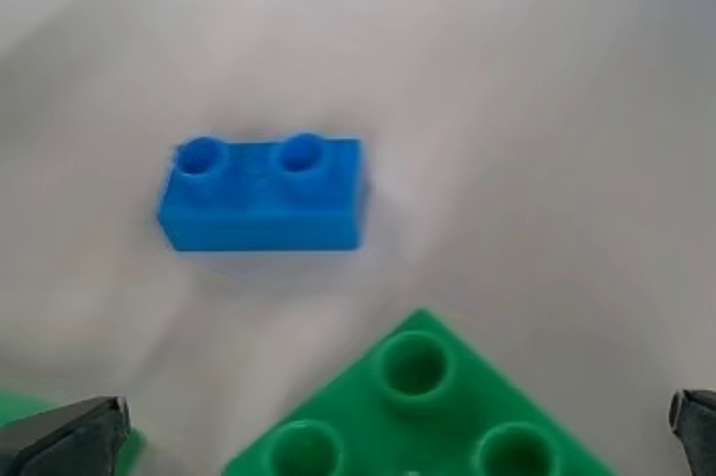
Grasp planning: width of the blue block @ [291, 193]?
1.6 cm

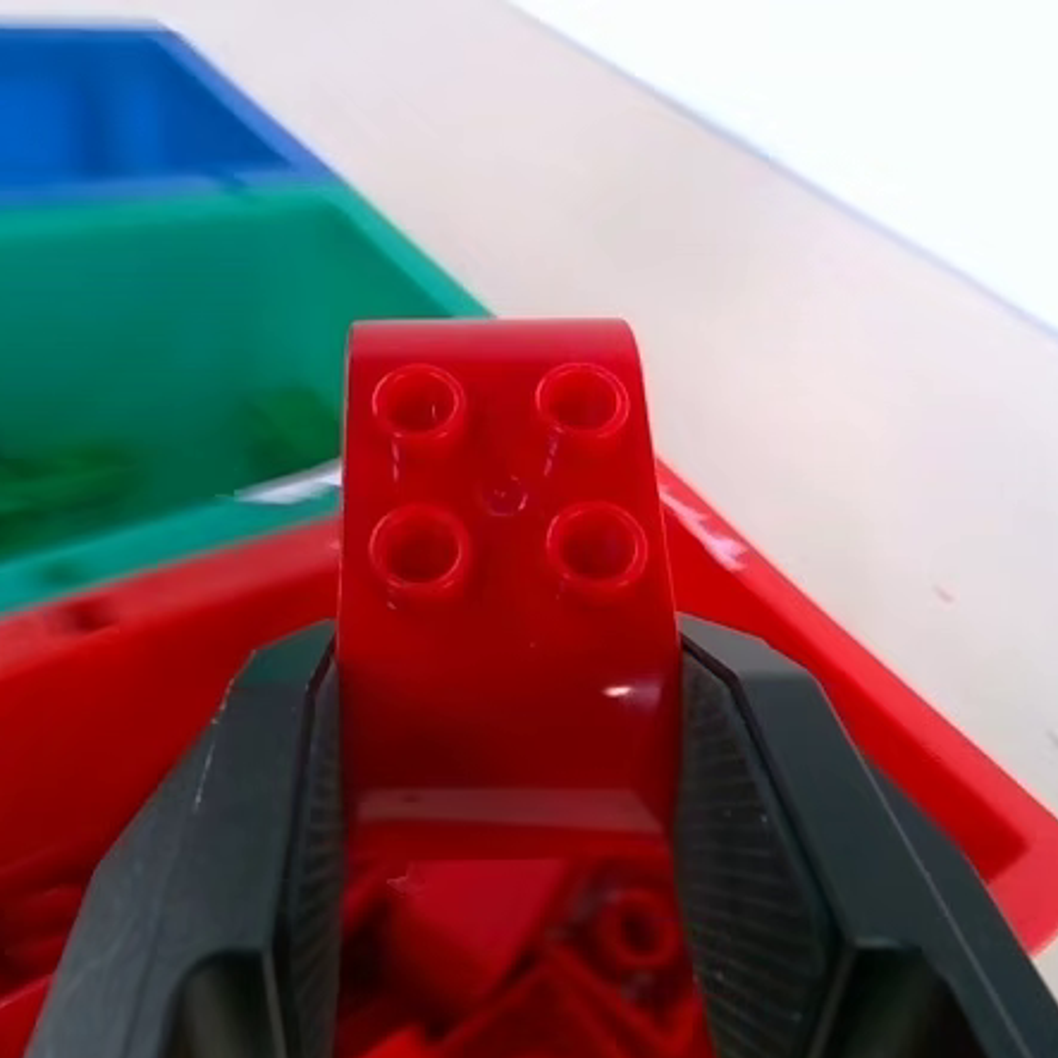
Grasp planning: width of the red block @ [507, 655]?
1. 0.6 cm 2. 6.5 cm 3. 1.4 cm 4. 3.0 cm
4

